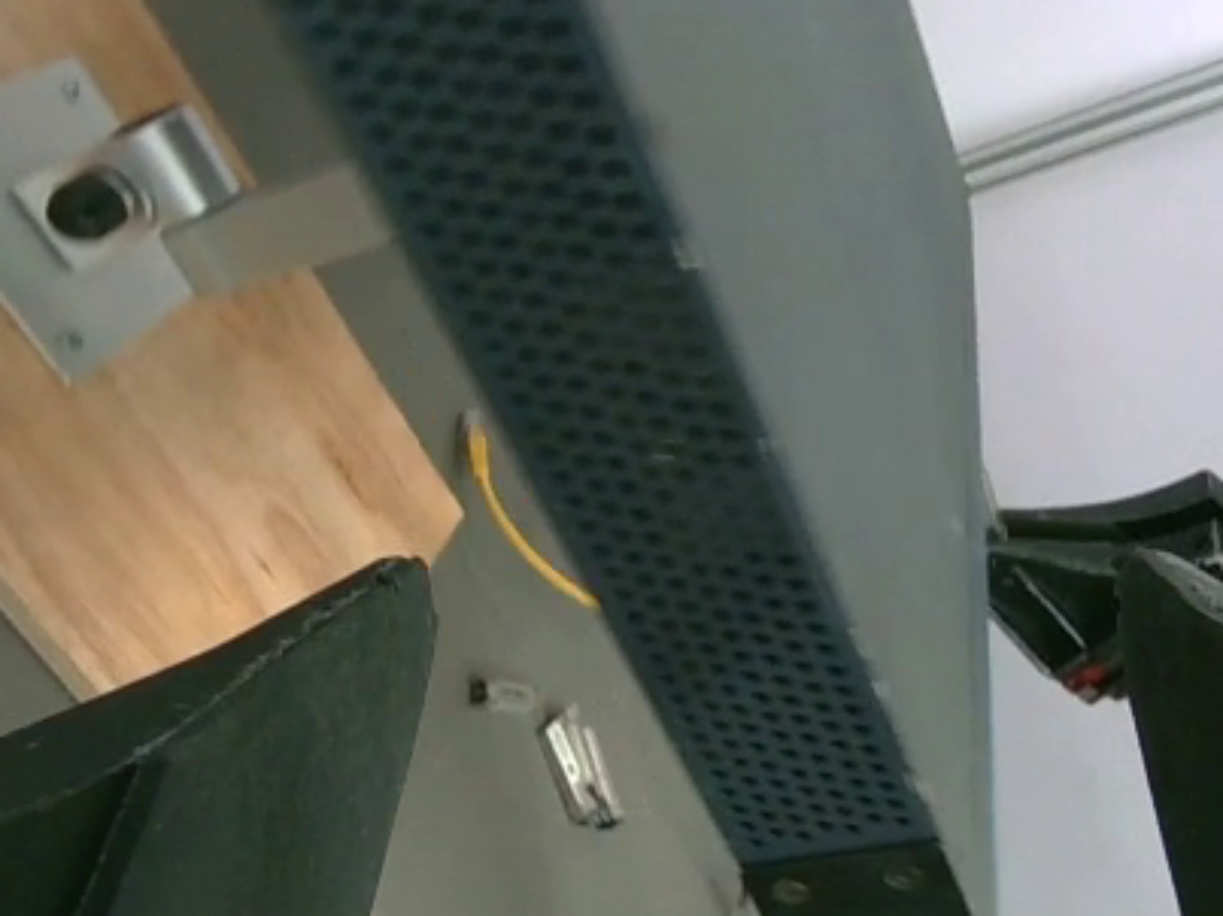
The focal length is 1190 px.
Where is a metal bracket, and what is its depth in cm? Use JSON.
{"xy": [95, 225], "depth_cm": 40.7}
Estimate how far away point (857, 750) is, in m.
0.217
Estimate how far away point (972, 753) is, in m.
0.274
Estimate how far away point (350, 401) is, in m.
0.563
